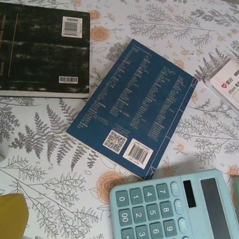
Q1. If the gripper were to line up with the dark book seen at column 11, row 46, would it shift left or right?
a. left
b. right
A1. a.

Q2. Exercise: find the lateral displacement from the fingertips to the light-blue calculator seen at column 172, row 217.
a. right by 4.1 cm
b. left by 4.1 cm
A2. a.

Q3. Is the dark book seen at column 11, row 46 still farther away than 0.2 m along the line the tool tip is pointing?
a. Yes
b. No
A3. a.

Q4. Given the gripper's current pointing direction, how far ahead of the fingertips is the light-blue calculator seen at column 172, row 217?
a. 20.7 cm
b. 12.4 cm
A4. b.

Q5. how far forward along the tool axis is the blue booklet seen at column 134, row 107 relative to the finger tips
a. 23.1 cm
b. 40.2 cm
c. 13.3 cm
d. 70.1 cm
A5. a.

